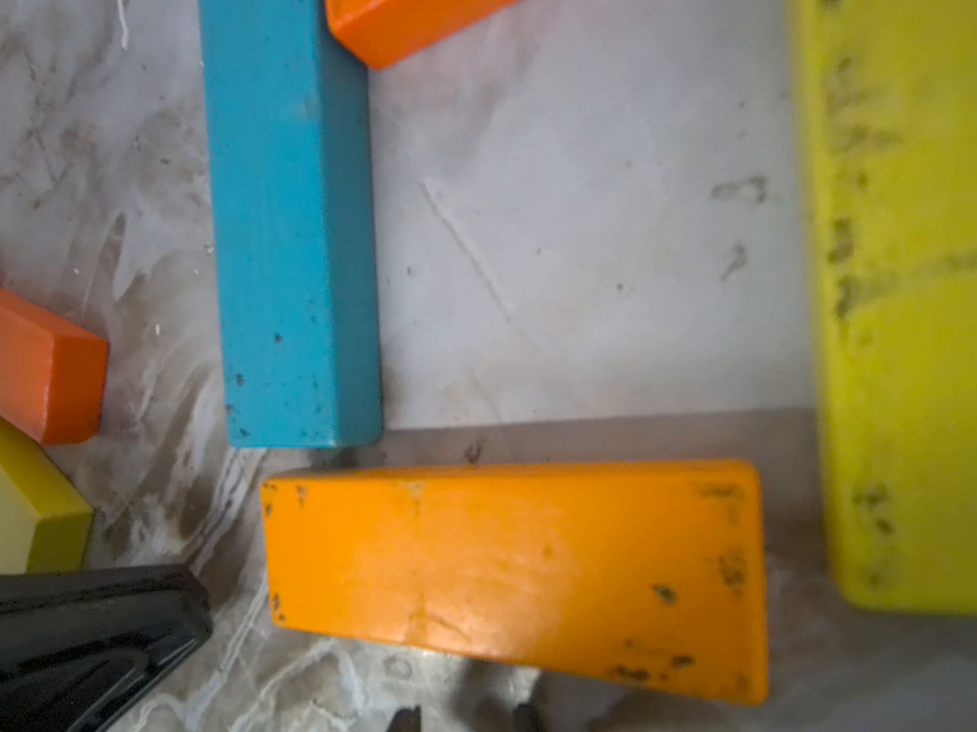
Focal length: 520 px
Query: How wide is the bottom orange block, for grasping purposes?
Result: Probably around 0.028 metres.
